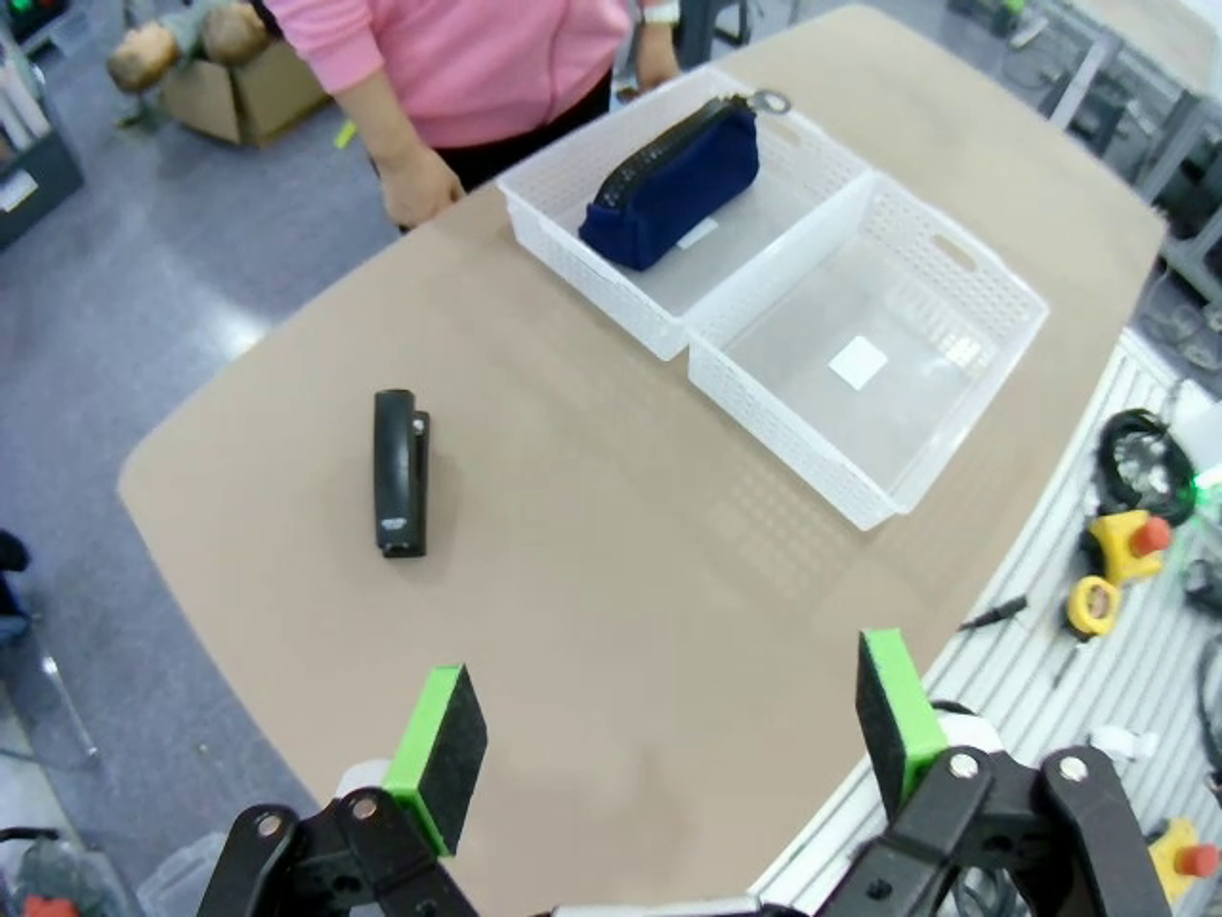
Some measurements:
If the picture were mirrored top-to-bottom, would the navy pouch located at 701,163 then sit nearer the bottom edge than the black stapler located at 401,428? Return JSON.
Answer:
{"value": "yes"}
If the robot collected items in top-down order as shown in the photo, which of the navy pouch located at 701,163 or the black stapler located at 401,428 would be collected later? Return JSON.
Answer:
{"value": "the black stapler"}
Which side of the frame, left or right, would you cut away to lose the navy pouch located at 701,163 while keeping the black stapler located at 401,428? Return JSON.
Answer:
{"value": "right"}
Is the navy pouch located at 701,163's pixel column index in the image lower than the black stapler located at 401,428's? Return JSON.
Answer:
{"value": "no"}
